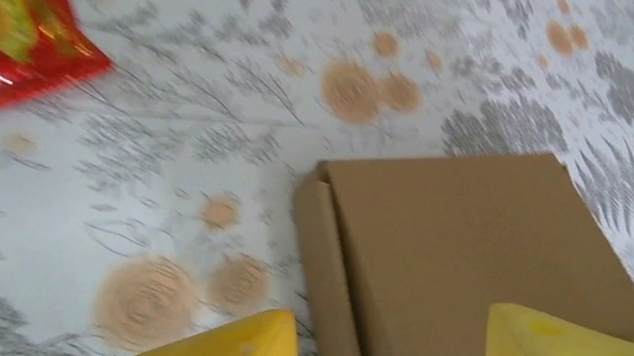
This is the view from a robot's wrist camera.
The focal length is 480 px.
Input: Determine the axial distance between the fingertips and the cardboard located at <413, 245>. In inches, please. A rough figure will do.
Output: 5 in.
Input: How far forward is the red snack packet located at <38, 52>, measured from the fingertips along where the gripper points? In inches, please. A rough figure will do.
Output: 6 in.
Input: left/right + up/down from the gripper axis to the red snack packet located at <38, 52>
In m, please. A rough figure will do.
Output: Left: 0.16 m and up: 0.02 m.
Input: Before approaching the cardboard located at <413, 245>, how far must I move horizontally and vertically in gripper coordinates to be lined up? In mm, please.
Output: Right: 12 mm and down: 72 mm.
